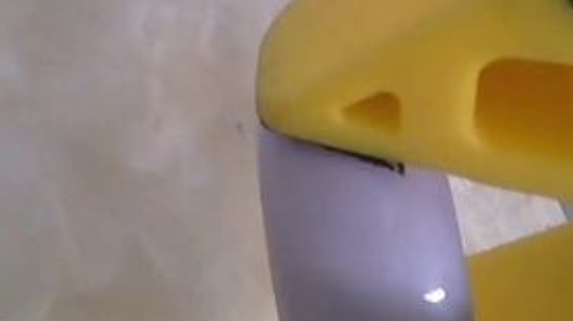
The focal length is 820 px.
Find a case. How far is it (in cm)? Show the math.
Position in the image: (369, 313)
Opposite edges: (276, 303), (469, 276)
Size in the image = sqrt((469 - 276)^2 + (303 - 276)^2) = 195 px
True size: about 2.0 cm
Depth = focal length * true size / size in the image = 820 * 2.0 / 195 = 8.4 cm
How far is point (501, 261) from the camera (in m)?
0.127
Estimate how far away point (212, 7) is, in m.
0.220
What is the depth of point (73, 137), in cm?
15.6
